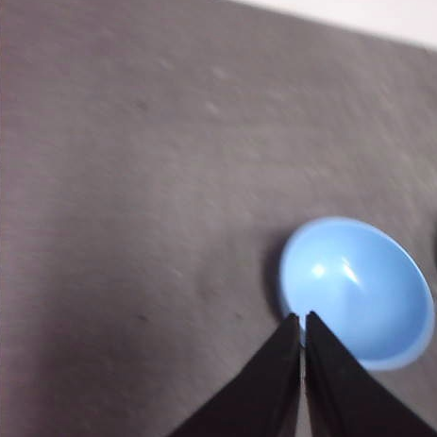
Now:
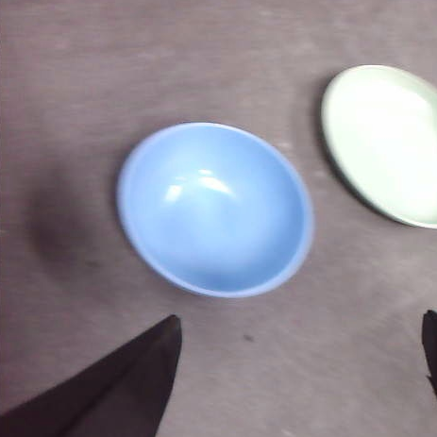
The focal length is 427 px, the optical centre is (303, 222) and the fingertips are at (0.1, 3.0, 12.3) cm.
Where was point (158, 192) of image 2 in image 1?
[308, 267]
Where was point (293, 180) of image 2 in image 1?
[420, 282]
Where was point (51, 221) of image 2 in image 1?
[216, 276]
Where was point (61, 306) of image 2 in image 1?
[208, 344]
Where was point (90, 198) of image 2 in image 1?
[249, 265]
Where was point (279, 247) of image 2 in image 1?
[399, 337]
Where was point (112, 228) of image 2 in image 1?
[260, 294]
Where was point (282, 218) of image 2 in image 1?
[405, 313]
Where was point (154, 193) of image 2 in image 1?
[305, 267]
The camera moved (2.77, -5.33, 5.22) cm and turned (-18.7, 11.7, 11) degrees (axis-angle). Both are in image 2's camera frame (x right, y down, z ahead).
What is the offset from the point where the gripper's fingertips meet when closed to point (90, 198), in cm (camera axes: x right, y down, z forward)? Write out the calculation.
Match in image 1: (249, 265)
Lens distortion: small
Corrected for the turn = (249, 265) rotated by (18.7, -11.7, -11) degrees = (151, 142)
Disparity in x = 151 − 90 = 61 px
Pixels from centre = 151 − 303 = -152 px
Depth = (focal length × move right − pixels from centre × move ahead) / disparity = (427 × 2.77 − (-152) × 5.22) / 61 = (1182.79 − (-793.44)) / 61 = 1976.23 / 61 = 32.4 cm
Right of the camera = (x − centre x) × depth / focal length = (90 − 303) × 32.4 / 427 = -16.2 cm
Down from the camera = (y − centre y) × depth / focal length = (198 − 222) × 32.4 / 427 = -1.8 cm
Offset = (right, down, depth) − fingertips = (-16.2, -1.8, 32.4) − (0.1, 3.0, 12.3) = (-16.3, -4.8, 20.1) cm
Between the fingers? no
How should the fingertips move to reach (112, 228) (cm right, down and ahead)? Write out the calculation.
Match in image 1: (260, 294)
Lens distortion: small
Corrected for the turn = (260, 294) rotated by (18.7, -11.7, -11) degrees = (171, 170)
Disparity in x = 171 − 112 = 59 px
Pixels from centre = 171 − 303 = -132 px
Depth = (focal length × move right − pixels from centre × move ahead) / disparity = (427 × 2.77 − (-132) × 5.22) / 59 = (1182.79 − (-689.04)) / 59 = 1871.83 / 59 = 31.7 cm
Right of the camera ≈ -14.0 cm
Down from the camera ≈ 0.5 cm
Offset = (right, down, depth) − fingertips = (-14.0, 0.5, 31.7) − (0.1, 3.0, 12.3) = (-14.1, -2.5, 19.4) cm
Between the fingers? no
